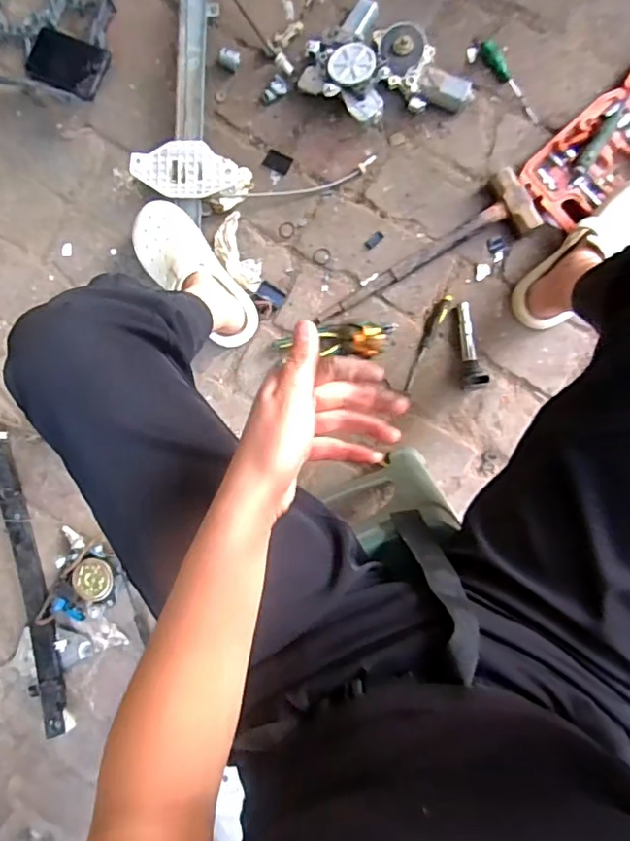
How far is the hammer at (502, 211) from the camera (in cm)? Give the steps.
Opposite edges: (316, 317), (537, 207)
Real size across the view ~ 38.5 cm
Size in pixels = sqrt((537 - 316)**2 + (317 - 207)**2) = 247 px
Focal length ~ 550 px
Distance from the camera = focal length * real size / size in pixels = 550 * 38.5 / 247 = 85.7 cm
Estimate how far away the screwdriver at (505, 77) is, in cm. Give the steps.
Opposite edges: (478, 44), (538, 118)
Real size across the view ~ 14.9 cm
Size in pixels = sqrt((538 - 478)**2 + (118 - 44)**2) = 95 px
Distance from the camera = focal length * real size / size in pixels = 550 * 14.9 / 95 = 86.3 cm
